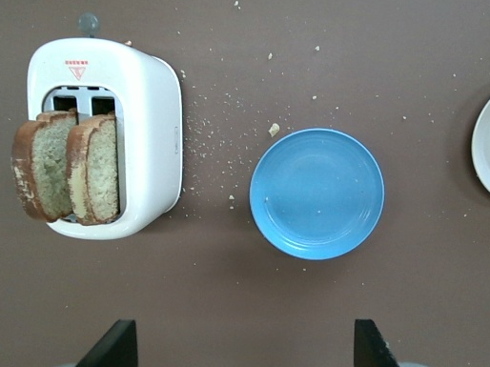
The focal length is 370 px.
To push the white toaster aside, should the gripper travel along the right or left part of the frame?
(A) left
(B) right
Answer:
A
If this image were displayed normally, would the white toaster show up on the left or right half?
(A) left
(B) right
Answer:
A
